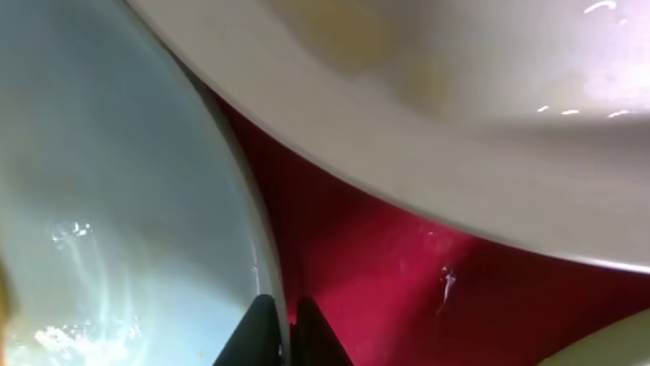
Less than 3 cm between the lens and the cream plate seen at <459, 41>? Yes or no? no
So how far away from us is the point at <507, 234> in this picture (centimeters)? 7.5 cm.
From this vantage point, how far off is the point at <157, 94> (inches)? About 3.5 in from the camera.
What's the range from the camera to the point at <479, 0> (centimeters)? Around 7.5 cm.
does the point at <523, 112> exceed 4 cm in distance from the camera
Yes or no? yes
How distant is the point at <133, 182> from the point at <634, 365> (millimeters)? That's roughly 110 mm.
